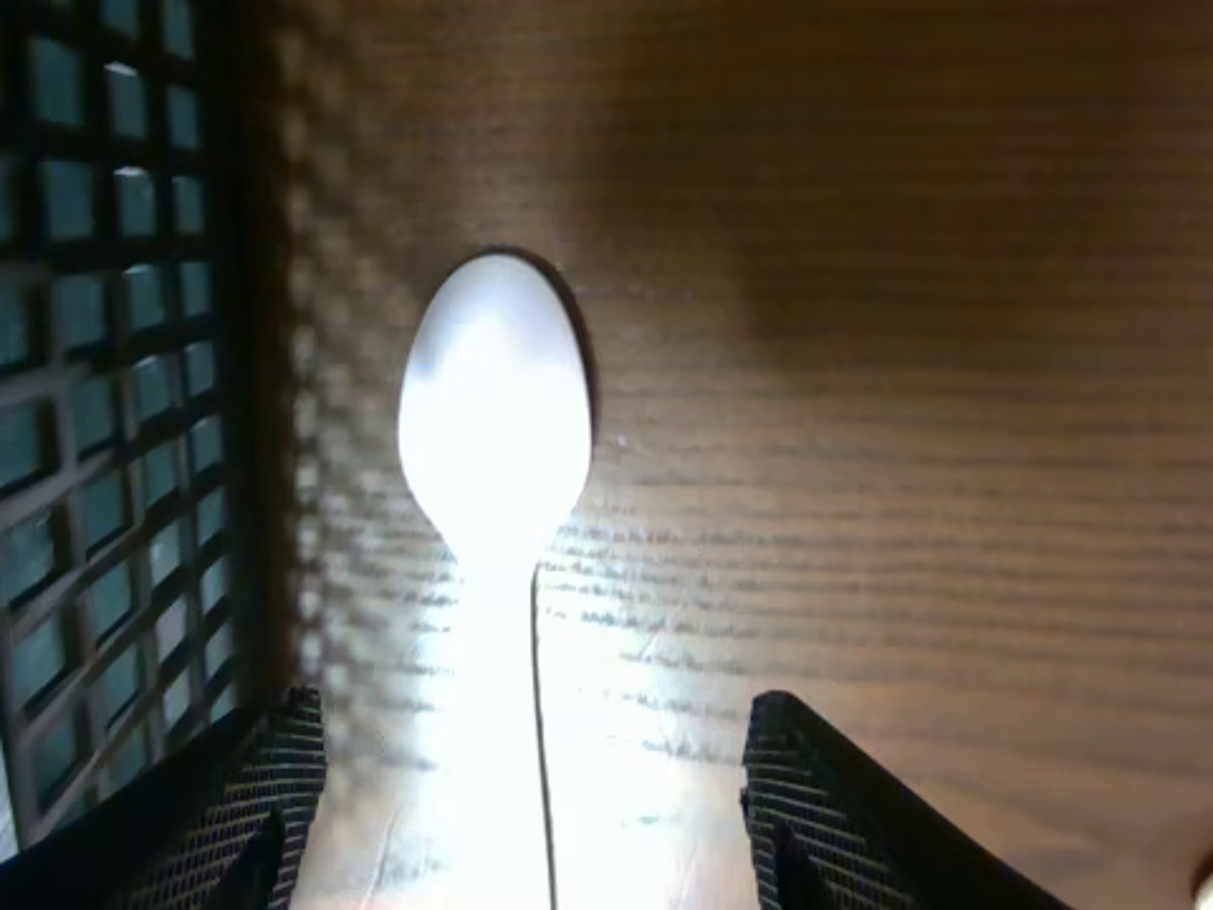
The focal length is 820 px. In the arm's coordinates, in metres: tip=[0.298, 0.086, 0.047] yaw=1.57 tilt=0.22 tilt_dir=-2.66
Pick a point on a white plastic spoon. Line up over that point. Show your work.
White plastic spoon: pixel (499, 430)
Spot straight below the gripper: (562, 562)
Error right in the image ≈ -0.012 m
Error up in the image ≈ 0.025 m
Image right, in the arm's axes = (cos(yaw), sin(yaw)) = (cos(1.57), sin(1.57)) = (0.001, 1.000)
Image up, in the arm's axes = (-sin(yaw), cos(yaw)) = (-1.000, 0.001)
Move = error right · image right + error up · image up = -0.012 · (0.001, 1.000) + 0.025 · (-1.000, 0.001) = (-0.025, -0.012) m
Goal = tip + move = (0.298, 0.086) + (-0.025, -0.012) = (0.273, 0.074) m
Distance to move = √((-0.025)² + (-0.012)²) = 0.028 m
Lined up already (within 0.02 m)? 0.028 ≥ 0.02, so no
